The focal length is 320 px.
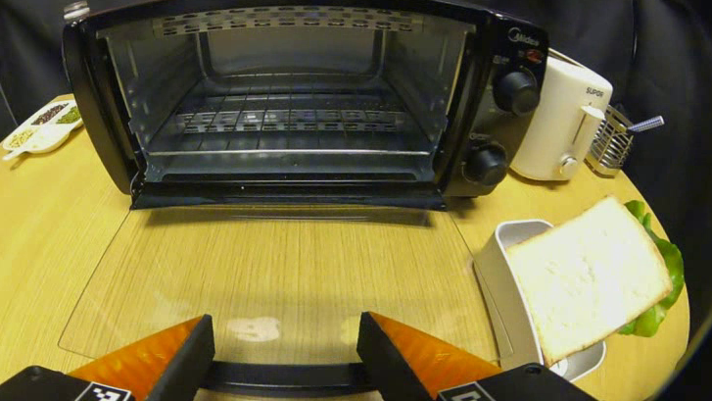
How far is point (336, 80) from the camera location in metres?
0.369

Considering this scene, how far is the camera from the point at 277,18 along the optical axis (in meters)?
0.148

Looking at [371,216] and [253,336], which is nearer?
[253,336]

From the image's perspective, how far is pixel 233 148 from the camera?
25.4 cm

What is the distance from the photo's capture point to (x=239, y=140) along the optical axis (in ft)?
0.865

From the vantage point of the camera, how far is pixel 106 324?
148 millimetres

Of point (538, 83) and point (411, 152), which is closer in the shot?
point (538, 83)

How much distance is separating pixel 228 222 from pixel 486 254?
0.198 m

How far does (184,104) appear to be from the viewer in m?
0.274

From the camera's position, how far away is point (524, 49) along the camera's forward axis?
0.537 feet

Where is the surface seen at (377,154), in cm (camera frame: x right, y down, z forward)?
(1.7, -4.0, 23.8)

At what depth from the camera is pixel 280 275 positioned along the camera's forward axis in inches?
8.08

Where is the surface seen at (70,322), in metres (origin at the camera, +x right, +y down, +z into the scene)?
(-0.199, 0.105, 0.137)

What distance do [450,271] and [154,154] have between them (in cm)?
25.1

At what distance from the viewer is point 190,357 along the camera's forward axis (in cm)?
9.8

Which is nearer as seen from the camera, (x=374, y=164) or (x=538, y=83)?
(x=538, y=83)

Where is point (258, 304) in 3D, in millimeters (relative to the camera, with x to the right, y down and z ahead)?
(-61, 78, 186)

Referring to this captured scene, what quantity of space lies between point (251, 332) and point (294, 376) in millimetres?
49

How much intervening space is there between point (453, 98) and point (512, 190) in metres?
0.156

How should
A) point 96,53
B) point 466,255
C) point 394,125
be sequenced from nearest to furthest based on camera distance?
point 96,53, point 466,255, point 394,125

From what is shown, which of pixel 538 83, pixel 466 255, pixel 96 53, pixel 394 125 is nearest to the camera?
pixel 96 53

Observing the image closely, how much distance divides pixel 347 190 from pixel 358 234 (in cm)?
4.0

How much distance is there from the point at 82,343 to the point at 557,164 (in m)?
0.475
